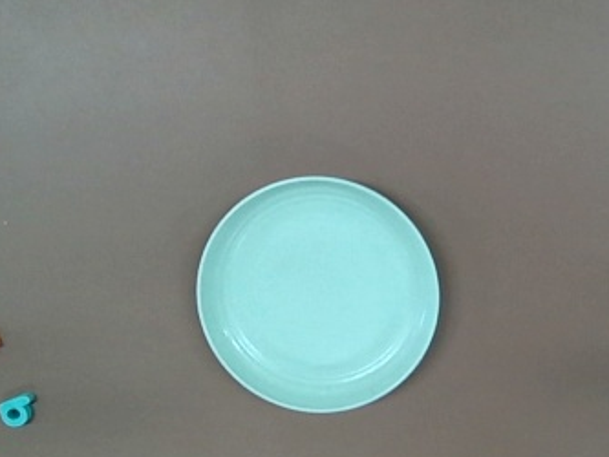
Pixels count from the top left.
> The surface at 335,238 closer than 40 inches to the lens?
yep
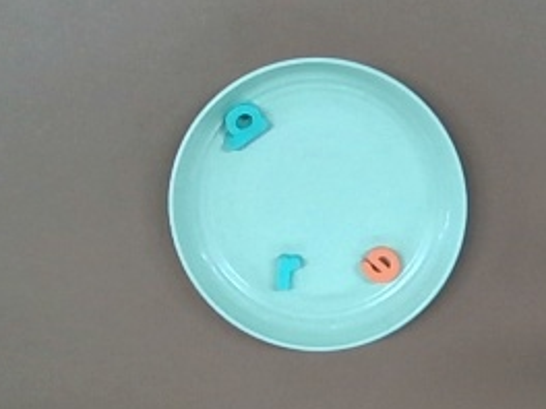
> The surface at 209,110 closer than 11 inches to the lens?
nope
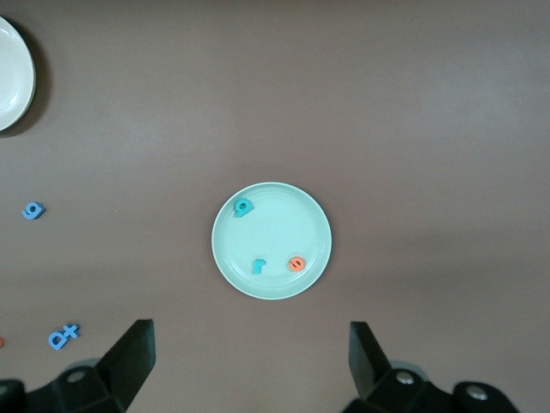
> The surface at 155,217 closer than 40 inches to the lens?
yep
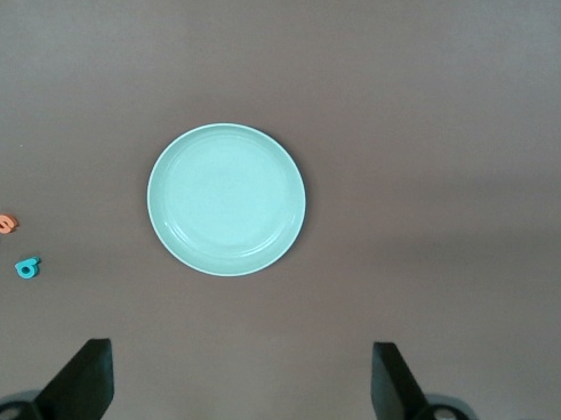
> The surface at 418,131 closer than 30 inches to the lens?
yep
